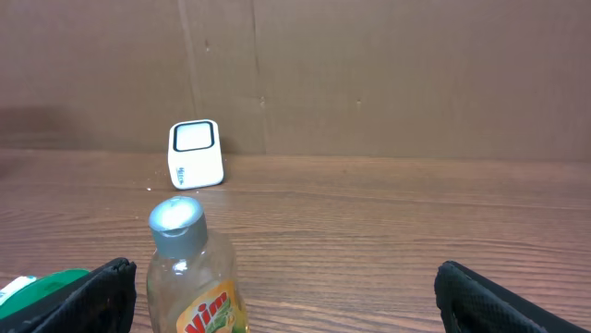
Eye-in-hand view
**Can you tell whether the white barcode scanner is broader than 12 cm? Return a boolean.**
false

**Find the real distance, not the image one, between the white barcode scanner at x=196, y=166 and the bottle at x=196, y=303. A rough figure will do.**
36 cm

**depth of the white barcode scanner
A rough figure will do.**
51 cm

